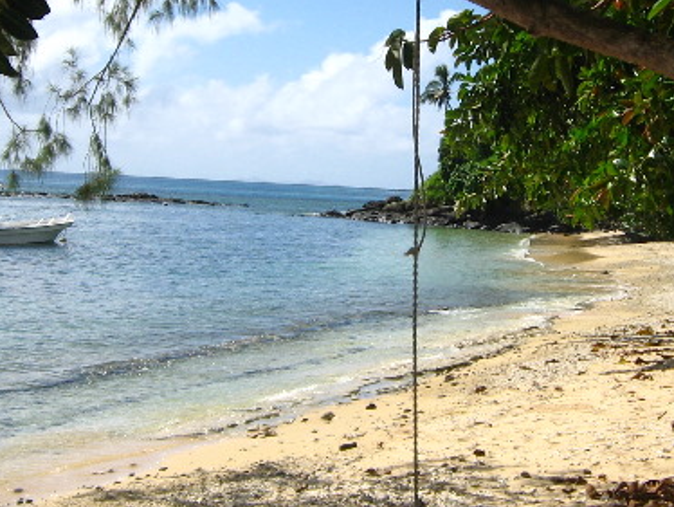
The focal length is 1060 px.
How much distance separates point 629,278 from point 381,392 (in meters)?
16.4

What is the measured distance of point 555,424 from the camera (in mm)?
8047

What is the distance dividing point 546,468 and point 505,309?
1514 centimetres

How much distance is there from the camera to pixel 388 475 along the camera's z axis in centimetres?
713

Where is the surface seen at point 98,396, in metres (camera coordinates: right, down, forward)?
(-2.91, 1.72, 13.35)

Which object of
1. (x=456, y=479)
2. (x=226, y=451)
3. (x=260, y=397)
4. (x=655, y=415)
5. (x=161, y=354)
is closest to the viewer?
(x=456, y=479)

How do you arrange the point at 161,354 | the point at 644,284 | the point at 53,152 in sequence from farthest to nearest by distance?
the point at 644,284 > the point at 161,354 > the point at 53,152

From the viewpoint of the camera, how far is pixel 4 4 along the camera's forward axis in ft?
14.0

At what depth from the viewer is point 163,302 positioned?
24203mm

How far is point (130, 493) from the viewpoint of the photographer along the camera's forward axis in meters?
7.74

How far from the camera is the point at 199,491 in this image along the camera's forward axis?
7.41 metres

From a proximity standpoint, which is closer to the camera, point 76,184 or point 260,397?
point 76,184

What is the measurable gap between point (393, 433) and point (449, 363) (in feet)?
16.5

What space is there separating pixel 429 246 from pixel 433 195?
31.0 ft

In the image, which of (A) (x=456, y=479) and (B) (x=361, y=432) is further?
(B) (x=361, y=432)

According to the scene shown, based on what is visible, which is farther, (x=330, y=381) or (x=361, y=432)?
(x=330, y=381)

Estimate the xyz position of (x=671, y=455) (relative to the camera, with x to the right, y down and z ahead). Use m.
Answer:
(1.99, 1.20, 6.34)

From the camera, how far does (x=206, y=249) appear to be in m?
42.4

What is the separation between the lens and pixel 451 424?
8.74m

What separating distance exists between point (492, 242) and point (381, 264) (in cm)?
1105

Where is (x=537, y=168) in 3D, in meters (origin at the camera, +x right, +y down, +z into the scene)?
(2.32, -0.98, 12.13)

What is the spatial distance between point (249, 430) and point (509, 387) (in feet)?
8.50

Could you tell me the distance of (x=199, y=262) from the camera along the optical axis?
3584 centimetres
